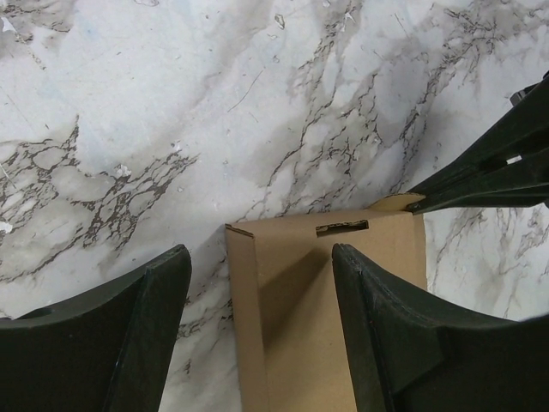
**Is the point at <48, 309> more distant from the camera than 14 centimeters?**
no

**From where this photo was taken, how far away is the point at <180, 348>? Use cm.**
18.0 centimeters

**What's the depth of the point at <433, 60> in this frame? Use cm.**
27.7 centimeters

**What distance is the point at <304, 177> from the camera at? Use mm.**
217 millimeters

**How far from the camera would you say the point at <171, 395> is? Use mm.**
178 millimeters

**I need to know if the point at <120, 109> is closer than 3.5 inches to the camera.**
no

